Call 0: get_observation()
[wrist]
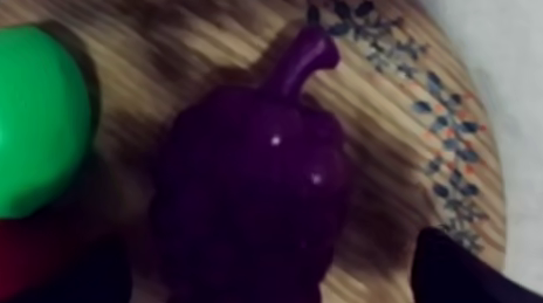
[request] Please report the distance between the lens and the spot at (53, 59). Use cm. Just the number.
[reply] 12.8
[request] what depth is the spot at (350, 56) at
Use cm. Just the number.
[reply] 15.6
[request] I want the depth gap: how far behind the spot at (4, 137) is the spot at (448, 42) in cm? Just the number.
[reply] 3.7
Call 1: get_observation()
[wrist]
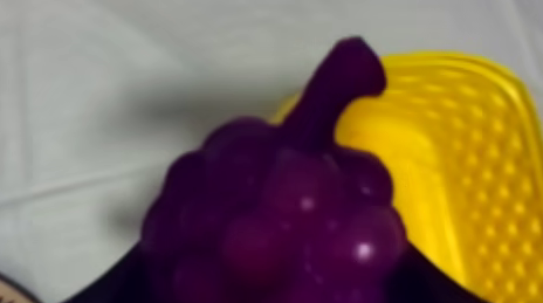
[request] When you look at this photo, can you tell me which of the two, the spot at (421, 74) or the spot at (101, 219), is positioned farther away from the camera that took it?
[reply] spot at (101, 219)
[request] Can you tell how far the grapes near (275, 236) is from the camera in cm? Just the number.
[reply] 9.1
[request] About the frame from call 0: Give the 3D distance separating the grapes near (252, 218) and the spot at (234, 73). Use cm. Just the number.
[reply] 6.0
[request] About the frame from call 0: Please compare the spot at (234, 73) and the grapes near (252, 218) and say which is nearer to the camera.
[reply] grapes near (252, 218)
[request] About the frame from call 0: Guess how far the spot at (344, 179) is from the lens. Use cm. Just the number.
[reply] 12.5
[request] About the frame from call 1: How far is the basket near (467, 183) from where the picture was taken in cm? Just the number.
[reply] 31.8
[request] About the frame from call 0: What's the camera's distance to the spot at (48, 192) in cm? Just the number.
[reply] 13.5
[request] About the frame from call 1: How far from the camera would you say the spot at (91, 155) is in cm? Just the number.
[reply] 33.1
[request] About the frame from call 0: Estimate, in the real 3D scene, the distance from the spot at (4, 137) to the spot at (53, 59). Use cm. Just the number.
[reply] 2.9
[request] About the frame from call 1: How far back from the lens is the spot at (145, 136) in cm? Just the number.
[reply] 33.4
